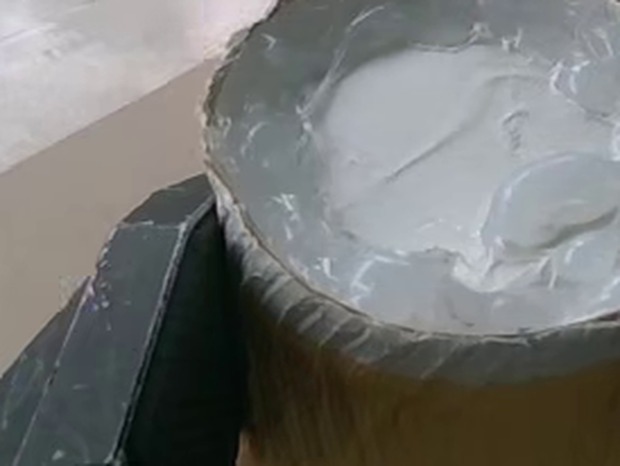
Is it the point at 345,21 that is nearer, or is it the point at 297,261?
the point at 297,261

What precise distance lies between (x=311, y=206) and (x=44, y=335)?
2.7 centimetres

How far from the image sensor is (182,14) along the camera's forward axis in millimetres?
230

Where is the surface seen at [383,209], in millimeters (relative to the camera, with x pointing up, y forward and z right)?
(2, 89, 7)

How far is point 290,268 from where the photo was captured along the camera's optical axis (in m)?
0.080

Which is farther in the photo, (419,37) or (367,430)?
(419,37)

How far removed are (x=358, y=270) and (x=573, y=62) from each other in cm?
4.1

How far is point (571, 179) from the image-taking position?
0.090 metres

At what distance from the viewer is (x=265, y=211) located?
8.6cm

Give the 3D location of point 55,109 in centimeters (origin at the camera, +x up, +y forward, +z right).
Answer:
(2.7, 19.9, -5.5)

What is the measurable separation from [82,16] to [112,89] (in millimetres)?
29

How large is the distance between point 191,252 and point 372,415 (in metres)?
0.022

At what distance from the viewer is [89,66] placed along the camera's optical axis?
0.690 feet

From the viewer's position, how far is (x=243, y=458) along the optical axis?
10.0cm

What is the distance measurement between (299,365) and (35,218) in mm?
108

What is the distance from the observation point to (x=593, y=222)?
3.33 inches

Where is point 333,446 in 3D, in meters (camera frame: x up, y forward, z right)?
(-0.020, 0.085, 0.002)

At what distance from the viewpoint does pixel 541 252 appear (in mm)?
82

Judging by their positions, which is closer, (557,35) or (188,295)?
(188,295)

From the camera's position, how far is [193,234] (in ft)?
0.280

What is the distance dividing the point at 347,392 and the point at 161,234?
23 millimetres
